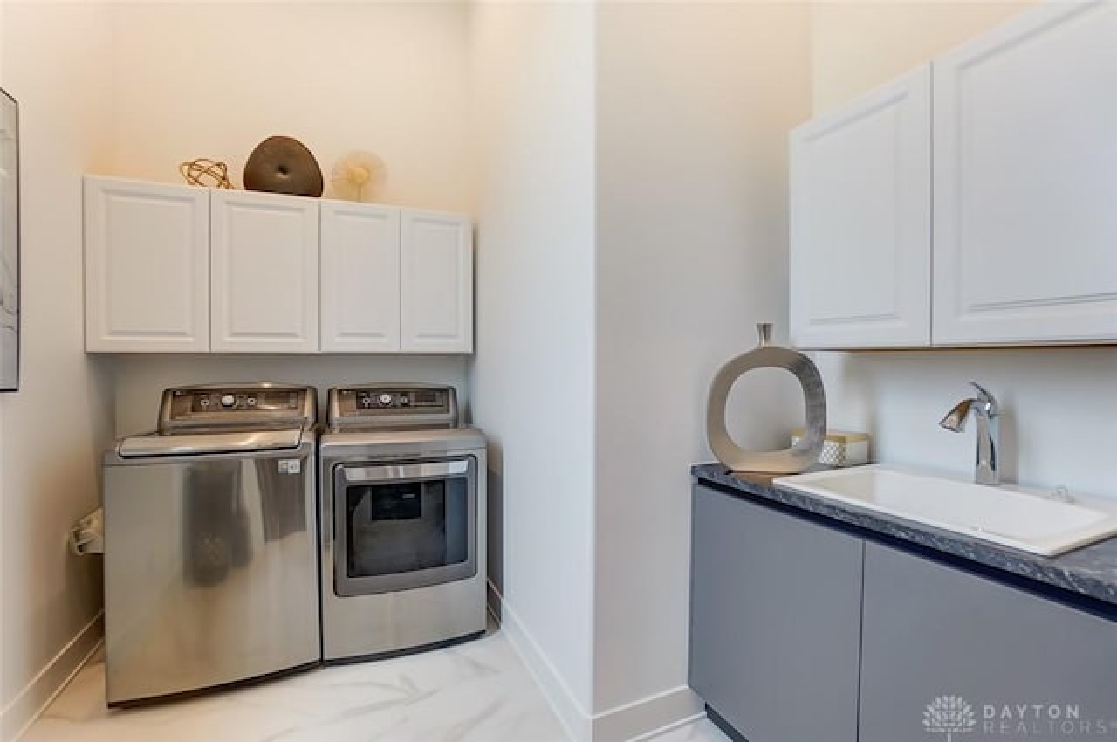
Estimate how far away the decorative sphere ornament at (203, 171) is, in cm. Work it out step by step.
Endpoints: (178, 169), (229, 174)
Physical size: about 25.1 cm
Size in pixels = sqrt((229 - 178)^2 + (174 - 169)^2) = 51 px
Focal length: about 520 px
Depth = focal length * physical size / size in pixels = 520 * 25.1 / 51 = 255.9 cm
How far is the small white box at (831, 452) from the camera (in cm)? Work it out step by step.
Endpoints: (790, 445), (870, 447)
Physical size: about 26.5 cm
Size in pixels = sqrt((870 - 790)^2 + (447 - 445)^2) = 80 px
Depth = focal length * physical size / size in pixels = 520 * 26.5 / 80 = 172.2 cm
